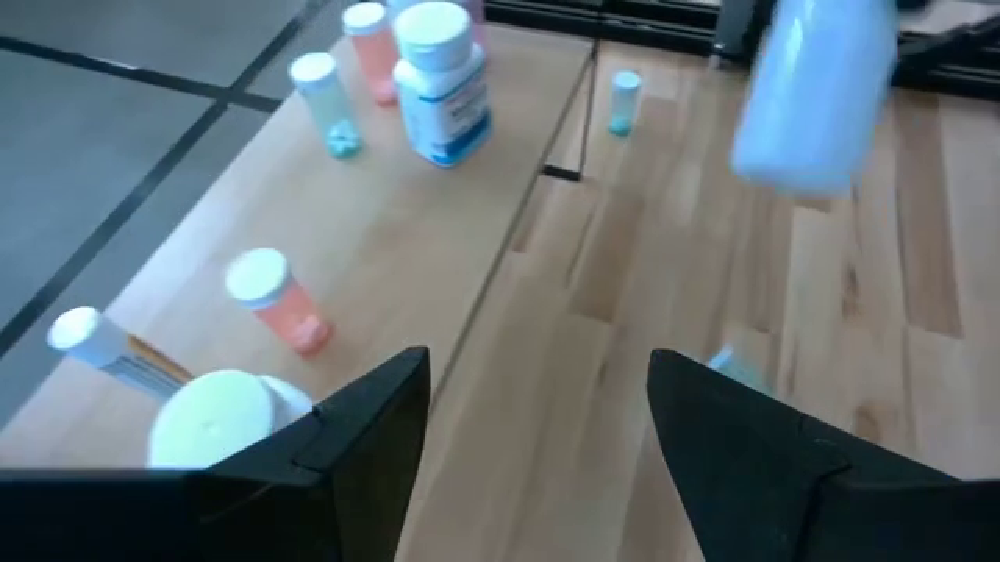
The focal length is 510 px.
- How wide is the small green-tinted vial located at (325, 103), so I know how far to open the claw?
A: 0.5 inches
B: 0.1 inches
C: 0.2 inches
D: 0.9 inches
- D
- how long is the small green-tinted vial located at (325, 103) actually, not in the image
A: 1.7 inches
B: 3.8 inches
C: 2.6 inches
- C
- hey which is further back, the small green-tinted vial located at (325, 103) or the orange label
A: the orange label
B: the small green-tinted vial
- B
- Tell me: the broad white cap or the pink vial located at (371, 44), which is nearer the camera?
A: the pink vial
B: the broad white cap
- B
